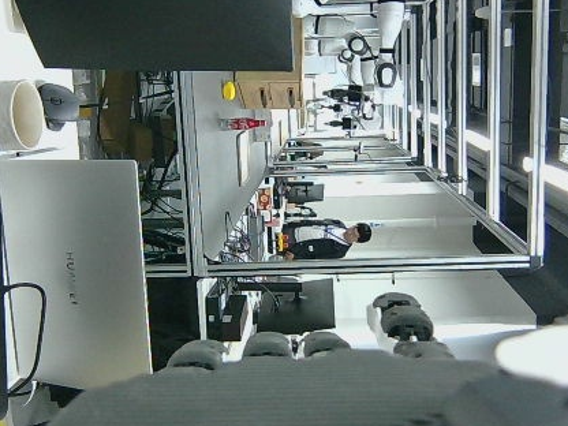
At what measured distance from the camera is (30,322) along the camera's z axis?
87.1 cm

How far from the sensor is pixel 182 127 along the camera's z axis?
6.252 feet

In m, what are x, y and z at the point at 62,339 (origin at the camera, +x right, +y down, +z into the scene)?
(-0.307, 0.175, 0.882)

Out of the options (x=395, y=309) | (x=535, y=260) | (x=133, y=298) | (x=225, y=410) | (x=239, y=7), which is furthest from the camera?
(x=535, y=260)

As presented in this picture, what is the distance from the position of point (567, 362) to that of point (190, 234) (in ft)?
5.842

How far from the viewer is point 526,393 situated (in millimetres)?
83

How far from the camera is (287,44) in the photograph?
0.762m

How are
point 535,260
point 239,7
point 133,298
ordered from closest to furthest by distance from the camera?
point 239,7 → point 133,298 → point 535,260

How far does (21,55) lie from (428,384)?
2.853 feet

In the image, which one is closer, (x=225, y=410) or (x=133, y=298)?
(x=225, y=410)

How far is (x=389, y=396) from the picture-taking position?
0.315 ft

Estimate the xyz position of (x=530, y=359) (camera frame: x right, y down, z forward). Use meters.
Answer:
(0.040, 0.024, 0.102)

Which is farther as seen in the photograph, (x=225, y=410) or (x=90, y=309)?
(x=90, y=309)

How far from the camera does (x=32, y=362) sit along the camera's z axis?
88.2 centimetres

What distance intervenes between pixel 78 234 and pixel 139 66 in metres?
0.234

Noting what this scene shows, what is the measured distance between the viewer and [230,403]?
9.8cm

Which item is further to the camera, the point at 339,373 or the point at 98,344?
the point at 98,344

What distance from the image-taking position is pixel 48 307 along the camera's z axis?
86.7cm

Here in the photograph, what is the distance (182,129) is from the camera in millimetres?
1905

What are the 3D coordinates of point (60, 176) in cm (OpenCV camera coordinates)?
(-28.7, -4.7, 81.3)

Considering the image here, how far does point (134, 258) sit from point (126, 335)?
10.9 cm

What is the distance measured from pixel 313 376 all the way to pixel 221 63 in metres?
0.732

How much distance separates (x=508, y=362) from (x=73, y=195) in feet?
2.562
